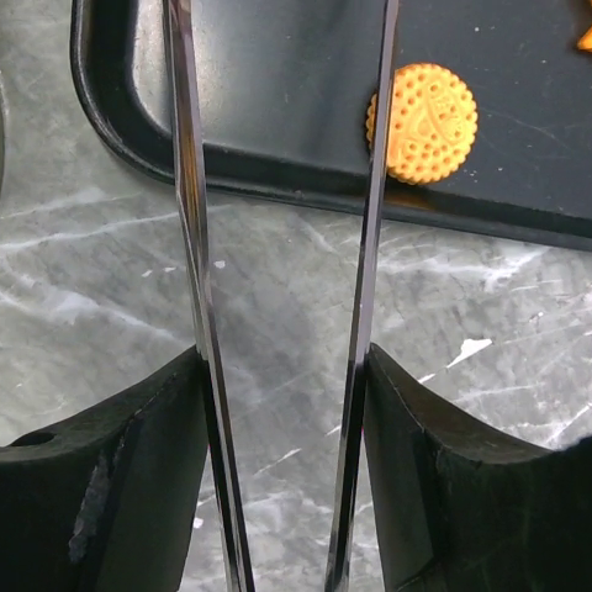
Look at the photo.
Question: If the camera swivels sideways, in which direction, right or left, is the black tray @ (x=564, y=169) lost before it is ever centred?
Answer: left

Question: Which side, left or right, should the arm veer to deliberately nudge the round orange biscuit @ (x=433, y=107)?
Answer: right

